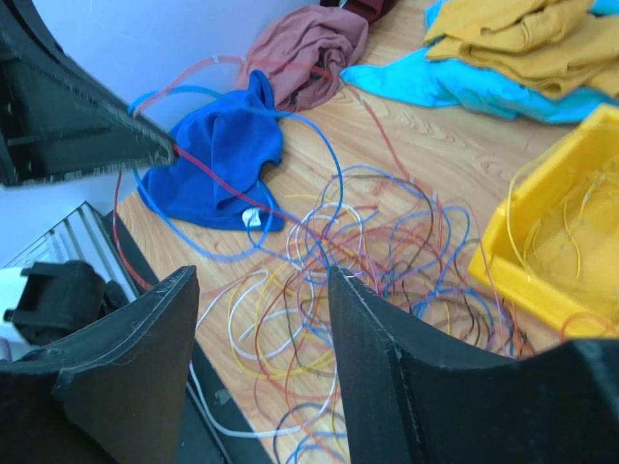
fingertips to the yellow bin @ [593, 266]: 14.0 in.
